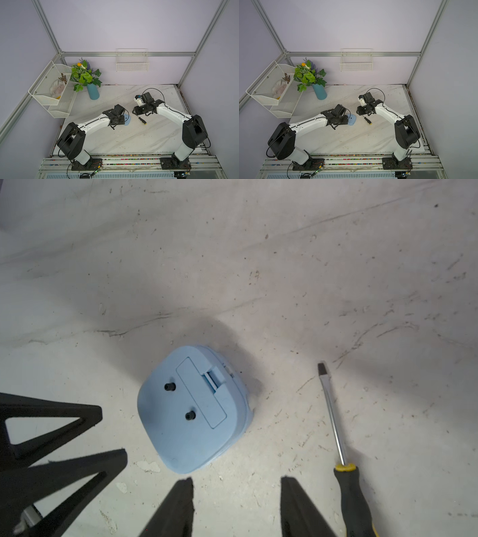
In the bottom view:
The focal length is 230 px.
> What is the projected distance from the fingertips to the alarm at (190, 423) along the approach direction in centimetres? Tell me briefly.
About 8.4 centimetres, forward only.
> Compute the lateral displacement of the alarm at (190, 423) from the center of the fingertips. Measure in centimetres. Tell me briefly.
Should be 3.7 centimetres left.
